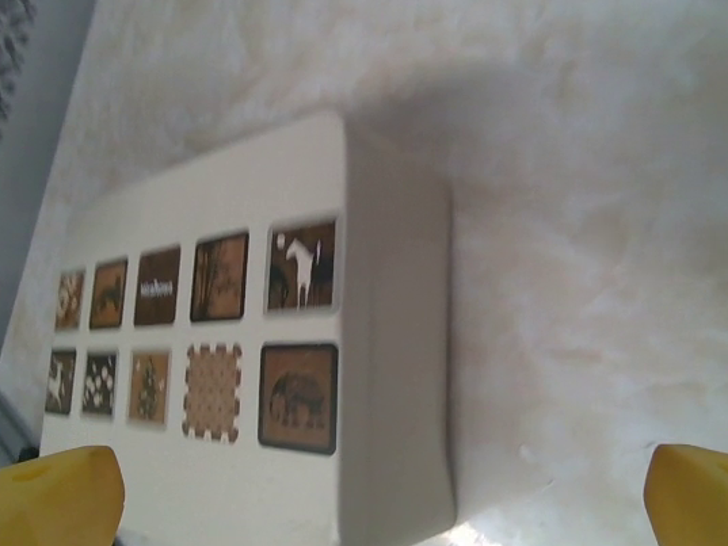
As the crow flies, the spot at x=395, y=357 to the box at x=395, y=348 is 0.3 cm.
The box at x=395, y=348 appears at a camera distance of 21.2 cm.
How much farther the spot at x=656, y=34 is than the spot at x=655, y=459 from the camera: 12.3 cm.
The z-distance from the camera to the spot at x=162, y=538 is 23.3 cm.
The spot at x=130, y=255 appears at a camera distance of 28.8 cm.
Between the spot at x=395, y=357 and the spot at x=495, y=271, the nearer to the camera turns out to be the spot at x=395, y=357.
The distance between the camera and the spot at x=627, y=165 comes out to 21.4 cm.
